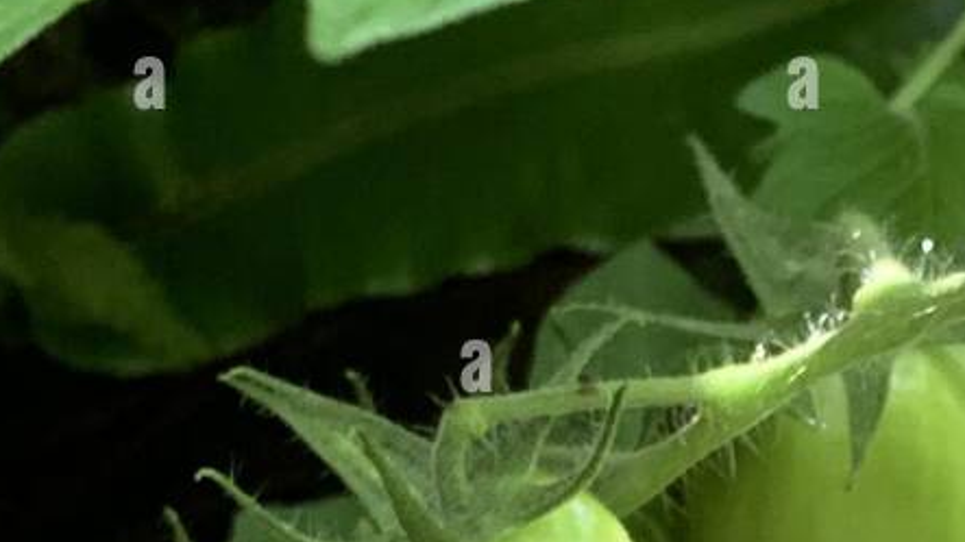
The green calyx near <432, 473> further away than the broad green leaf near <417, 146>?
Answer:
No
From where the camera stands, is point <223, 40> or point <881, 397> closer? Answer in a sentence.
Answer:
Between point <223, 40> and point <881, 397>, the lens is nearest to point <881, 397>.
What's the depth of point <160, 51> in this frame? Answer in a sentence.
Answer:
Relative to the camera, point <160, 51> sits at a depth of 58.7 cm.
depth of point <397, 114>
Answer in a sentence.
Answer:
The distance from the camera to point <397, 114> is 57.7 cm.
